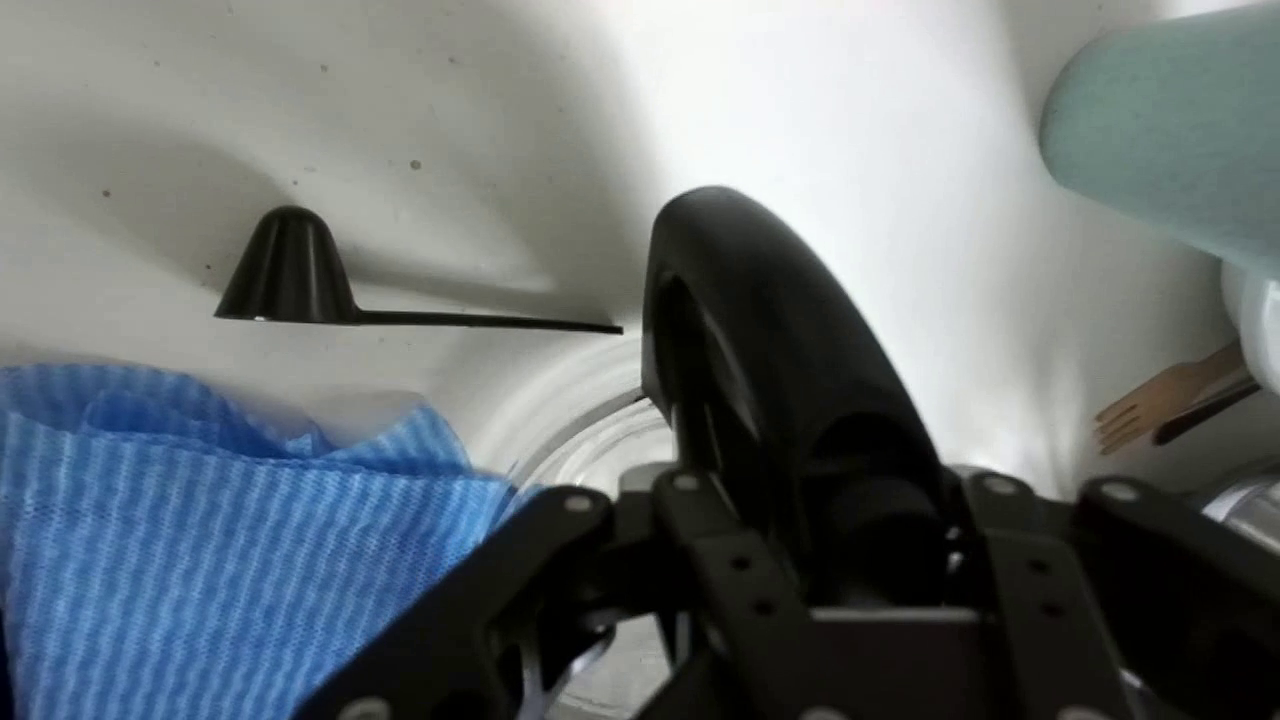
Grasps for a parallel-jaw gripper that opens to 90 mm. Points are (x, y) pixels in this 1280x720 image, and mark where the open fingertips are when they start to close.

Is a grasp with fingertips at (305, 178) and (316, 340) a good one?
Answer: Yes

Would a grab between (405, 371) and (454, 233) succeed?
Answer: No

